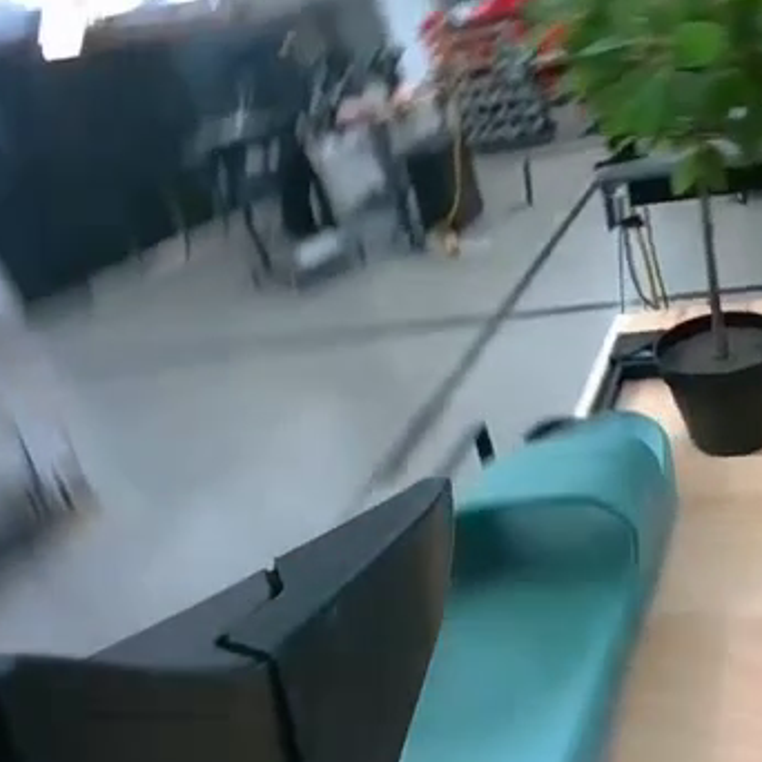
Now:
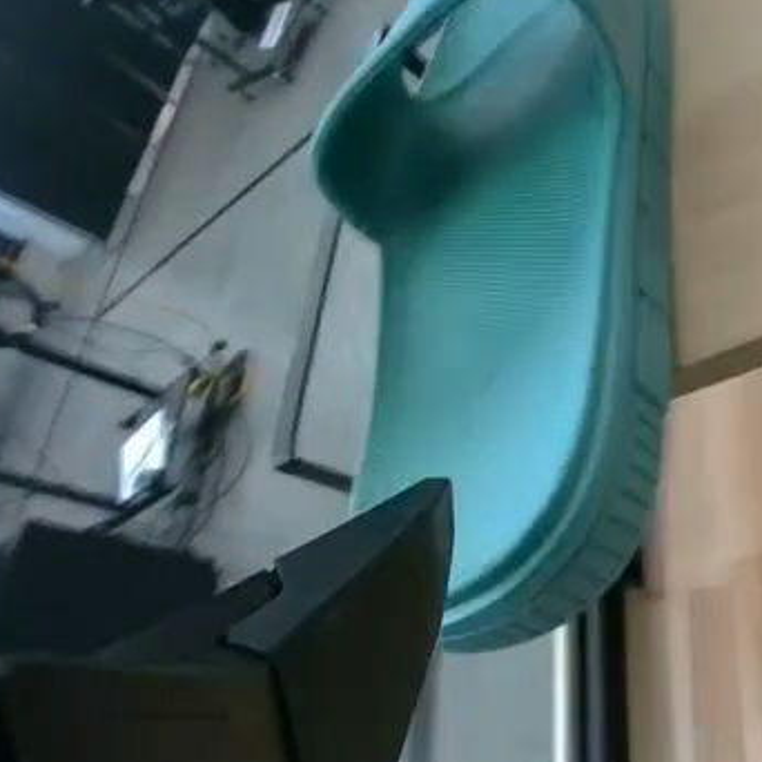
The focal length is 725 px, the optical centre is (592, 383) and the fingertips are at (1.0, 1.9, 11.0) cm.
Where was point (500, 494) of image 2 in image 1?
out of view
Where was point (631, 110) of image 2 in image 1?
[633, 606]
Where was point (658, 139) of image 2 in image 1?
[637, 626]
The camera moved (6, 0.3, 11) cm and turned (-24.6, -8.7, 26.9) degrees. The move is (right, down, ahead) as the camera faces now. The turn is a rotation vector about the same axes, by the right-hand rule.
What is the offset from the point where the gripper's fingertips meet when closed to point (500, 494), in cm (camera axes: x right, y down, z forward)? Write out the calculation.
In image 1: out of view, so can't triangulate
Depth by eye ≈ 14.5 cm
Right of the camera = (x - centre x) * depth / focal length = (500 - 592) * 14.5 / 725 = -1.8 cm
Down from the camera = (y - centre y) * depth / focal length = (494 - 383) * 14.5 / 725 = 2.2 cm
Offset = (right, down, depth) - fingertips = (-1.8, 2.2, 14.5) - (1.0, 1.9, 11.0) = (-2.8, 0.3, 3.5) cm
Between the fingers? no
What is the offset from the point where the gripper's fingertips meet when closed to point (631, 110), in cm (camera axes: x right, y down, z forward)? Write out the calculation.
In image 1: (633, 606)
Lens distortion: small
Corrected for the turn = (633, 606) rotated by (24.6, 8.7, -26.9) degrees = (765, 231)
Shift in x = 765 - 631 = 134 px
Pixels from centre = 765 - 592 = 173 px
Depth = (focal length * move right - pixels from centre * move ahead) / shift = (725 * 6 - 173 * 11) / 134 = (4350 - 1903) / 134 = 2447 / 134 = 18.3 cm
Right of the camera = (x - centre x) * depth / focal length = (631 - 592) * 18.3 / 725 = 1.0 cm
Down from the camera = (y - centre y) * depth / focal length = (110 - 383) * 18.3 / 725 = -6.9 cm
Offset = (right, down, depth) - fingertips = (1.0, -6.9, 18.3) - (1.0, 1.9, 11.0) = (0.0, -8.8, 7.3) cm
Between the fingers? no
